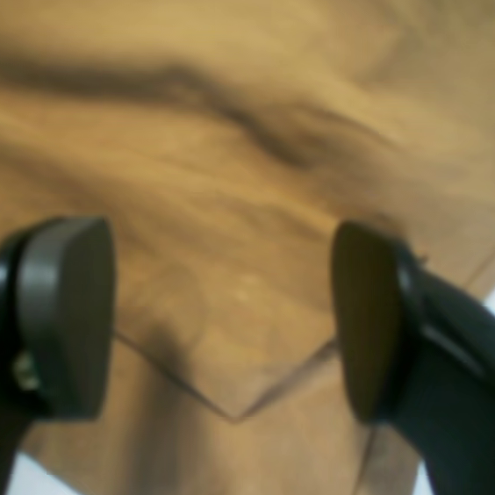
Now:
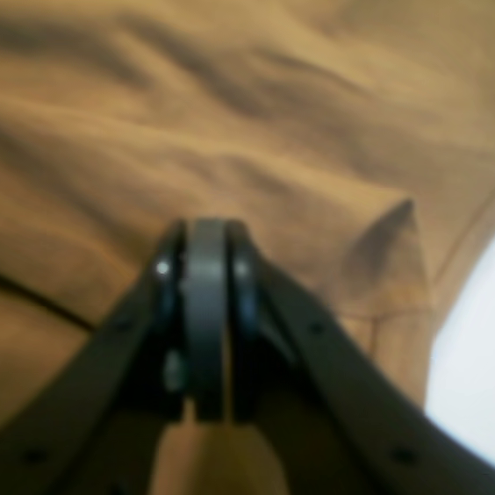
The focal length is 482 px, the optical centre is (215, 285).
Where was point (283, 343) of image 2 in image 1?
on the gripper
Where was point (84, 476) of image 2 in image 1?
on the gripper
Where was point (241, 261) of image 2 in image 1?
moved
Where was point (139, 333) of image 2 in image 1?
on the gripper
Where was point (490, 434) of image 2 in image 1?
out of view
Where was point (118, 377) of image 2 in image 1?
on the gripper
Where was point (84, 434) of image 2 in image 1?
on the gripper
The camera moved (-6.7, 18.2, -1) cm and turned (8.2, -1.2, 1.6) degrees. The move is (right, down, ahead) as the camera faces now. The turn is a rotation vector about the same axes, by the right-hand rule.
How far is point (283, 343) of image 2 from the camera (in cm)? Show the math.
Same point in image 1: it moves with the camera, so can't triangulate
Depth by eye ≈ 8.3 cm
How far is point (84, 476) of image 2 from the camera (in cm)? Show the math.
Same point in image 1: it moves with the camera, so can't triangulate
Depth by eye ≈ 6.0 cm
